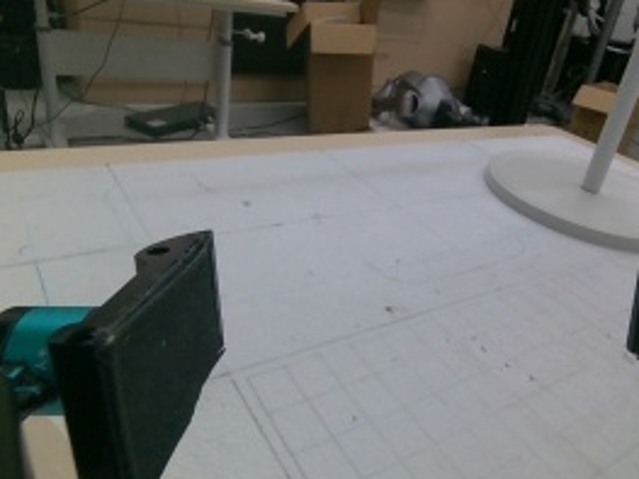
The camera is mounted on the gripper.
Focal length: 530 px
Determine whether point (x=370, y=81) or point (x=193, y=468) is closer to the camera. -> point (x=193, y=468)
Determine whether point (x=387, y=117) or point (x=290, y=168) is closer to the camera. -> point (x=290, y=168)
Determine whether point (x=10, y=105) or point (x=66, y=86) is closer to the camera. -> point (x=10, y=105)
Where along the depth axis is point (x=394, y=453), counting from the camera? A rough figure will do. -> 0.2 metres
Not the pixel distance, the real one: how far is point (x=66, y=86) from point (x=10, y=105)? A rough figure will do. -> 0.4 metres
